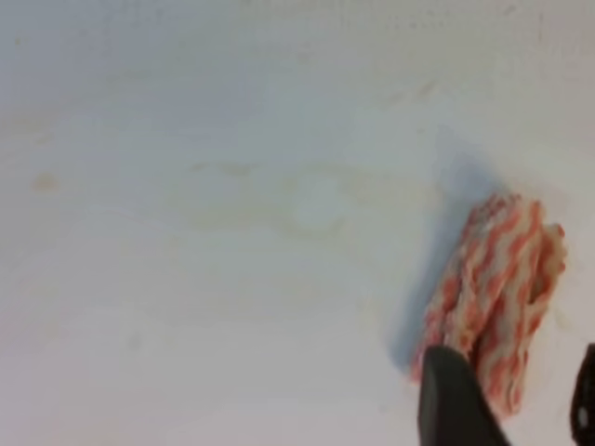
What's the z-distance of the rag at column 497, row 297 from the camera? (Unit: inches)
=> 12 inches.
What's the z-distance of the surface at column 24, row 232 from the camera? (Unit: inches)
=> 14 inches.
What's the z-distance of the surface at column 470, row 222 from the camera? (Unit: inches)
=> 13 inches.
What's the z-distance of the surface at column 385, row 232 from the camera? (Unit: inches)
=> 13 inches.
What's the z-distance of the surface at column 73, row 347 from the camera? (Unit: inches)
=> 13 inches.
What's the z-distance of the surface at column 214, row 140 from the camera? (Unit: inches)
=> 14 inches.
